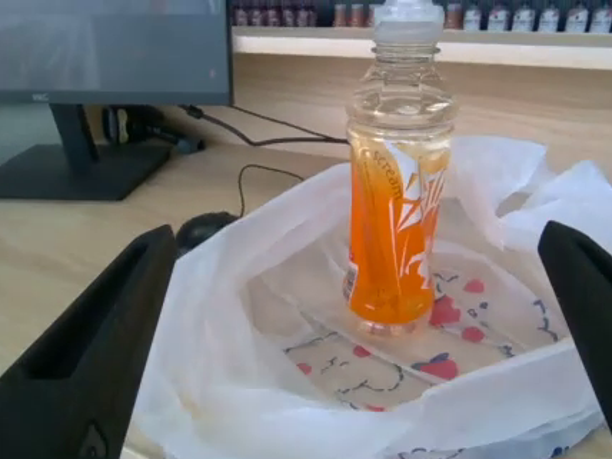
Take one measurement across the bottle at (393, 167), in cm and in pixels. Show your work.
Physical size ≈ 5.9 cm
Opposite edges: (352, 166), (445, 169)
Apparent size = √((445 − 352)² + (169 − 166)²) = 93 px
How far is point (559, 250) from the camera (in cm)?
11.3
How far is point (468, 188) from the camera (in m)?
0.354
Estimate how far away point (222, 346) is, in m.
0.293
